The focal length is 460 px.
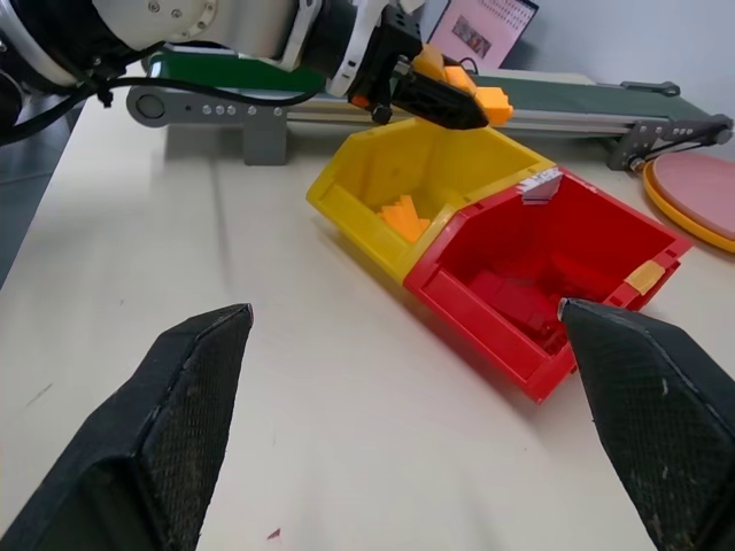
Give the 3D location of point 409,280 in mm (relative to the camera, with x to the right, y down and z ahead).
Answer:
(32, 3, 302)

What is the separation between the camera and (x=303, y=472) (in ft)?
0.77

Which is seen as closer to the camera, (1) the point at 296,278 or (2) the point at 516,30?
(1) the point at 296,278

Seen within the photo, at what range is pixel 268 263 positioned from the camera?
1.131 ft

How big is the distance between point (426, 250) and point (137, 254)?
212 mm

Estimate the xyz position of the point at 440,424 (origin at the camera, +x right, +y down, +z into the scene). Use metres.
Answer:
(0.046, 0.087, 0.266)

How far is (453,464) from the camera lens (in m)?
0.25

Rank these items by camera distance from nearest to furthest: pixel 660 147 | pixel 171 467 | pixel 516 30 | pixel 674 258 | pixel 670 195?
1. pixel 171 467
2. pixel 674 258
3. pixel 670 195
4. pixel 660 147
5. pixel 516 30

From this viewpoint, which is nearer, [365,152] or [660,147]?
[365,152]

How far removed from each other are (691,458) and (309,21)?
0.920 feet

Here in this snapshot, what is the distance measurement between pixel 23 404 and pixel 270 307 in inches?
5.79

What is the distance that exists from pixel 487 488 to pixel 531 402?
2.67 inches

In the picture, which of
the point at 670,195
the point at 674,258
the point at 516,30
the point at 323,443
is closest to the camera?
the point at 323,443

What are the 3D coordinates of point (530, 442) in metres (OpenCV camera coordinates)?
(0.100, 0.099, 0.267)

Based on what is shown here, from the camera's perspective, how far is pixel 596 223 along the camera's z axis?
0.36 metres

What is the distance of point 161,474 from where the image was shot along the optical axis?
61 mm

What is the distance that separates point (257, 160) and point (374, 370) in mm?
253

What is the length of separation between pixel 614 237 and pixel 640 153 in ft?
1.00

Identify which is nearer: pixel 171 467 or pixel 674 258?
pixel 171 467

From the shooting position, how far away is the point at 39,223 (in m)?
0.34

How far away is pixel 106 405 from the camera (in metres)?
0.06

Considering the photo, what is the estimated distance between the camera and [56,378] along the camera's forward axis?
253mm

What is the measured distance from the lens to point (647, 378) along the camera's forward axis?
2.87 inches
